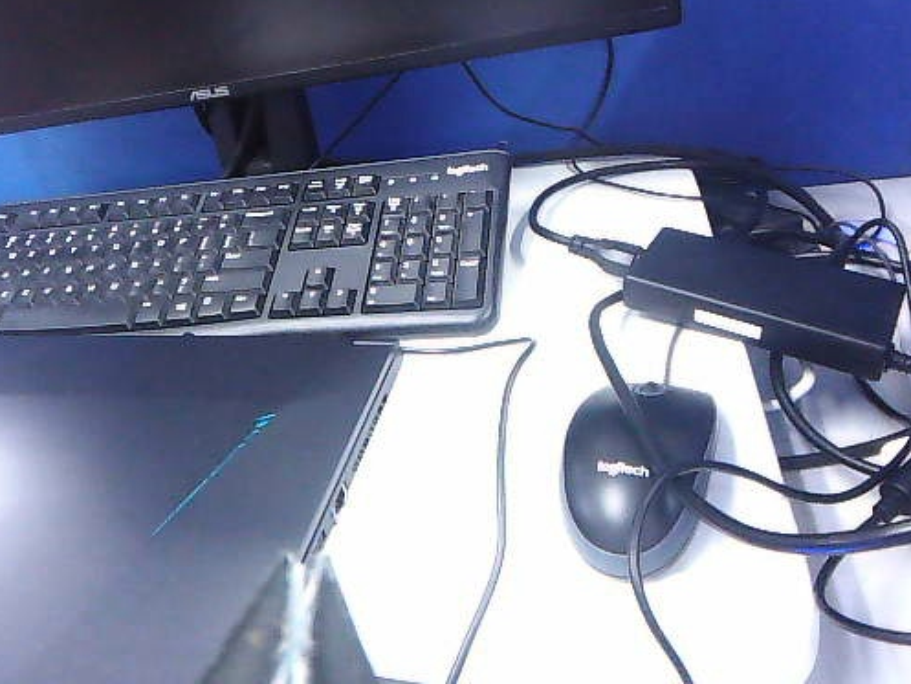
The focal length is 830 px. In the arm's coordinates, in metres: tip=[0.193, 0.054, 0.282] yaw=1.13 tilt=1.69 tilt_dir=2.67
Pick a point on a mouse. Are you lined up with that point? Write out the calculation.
Mouse: at (609, 477)
Going straight down, the gripper lands: below the picture
Offset right in the picture: about 0.060 m
Offset up in the picture: about 0.196 m
Picture right, in the arm's axes = (cos(yaw), sin(yaw)) = (cos(1.13), sin(1.13)) = (0.427, 0.904)
Picture up, in the arm's axes = (-sin(yaw), cos(yaw)) = (-0.904, 0.427)
Move = offset right * picture right + offset up * picture up = 0.060 * (0.427, 0.904) + 0.196 * (-0.904, 0.427) = (-0.152, 0.138) m
Target = tip + move = (0.193, 0.054) + (-0.152, 0.138) = (0.041, 0.192) m
Distance to move = sqrt((-0.152)^2 + 0.138^2) = 0.205 m
Lined up (within 0.02 m)? 0.205 >= 0.02, so no
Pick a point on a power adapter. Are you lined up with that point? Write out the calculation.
Power adapter: at (820, 312)
Going straight down, the gripper lands: below the picture
Offset right in the picture: about 0.189 m
Offset up in the picture: about 0.300 m
Picture right, in the arm's axes = (cos(yaw), sin(yaw)) = (cos(1.13), sin(1.13)) = (0.427, 0.904)
Picture up, in the arm's axes = (-sin(yaw), cos(yaw)) = (-0.904, 0.427)
Move = offset right * picture right + offset up * picture up = 0.189 * (0.427, 0.904) + 0.300 * (-0.904, 0.427) = (-0.190, 0.299) m
Target = tip + move = (0.193, 0.054) + (-0.190, 0.299) = (0.003, 0.353) m
Distance to move = sqrt((-0.190)^2 + 0.299^2) = 0.354 m
Lined up (within 0.02 m)? 0.354 >= 0.02, so no
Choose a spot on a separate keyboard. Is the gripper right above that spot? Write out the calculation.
Separate keyboard: at (384, 248)
Going straight down, the gripper lands: below the picture
Offset right in the picture: about -0.032 m
Offset up in the picture: about 0.421 m
Picture right, in the arm's axes = (cos(yaw), sin(yaw)) = (cos(1.13), sin(1.13)) = (0.427, 0.904)
Picture up, in the arm's axes = (-sin(yaw), cos(yaw)) = (-0.904, 0.427)
Move = offset right * picture right + offset up * picture up = -0.032 * (0.427, 0.904) + 0.421 * (-0.904, 0.427) = (-0.394, 0.151) m
Target = tip + move = (0.193, 0.054) + (-0.394, 0.151) = (-0.201, 0.205) m
Distance to move = sqrt((-0.394)^2 + 0.151^2) = 0.422 m
Lined up (within 0.02 m)? 0.422 >= 0.02, so no
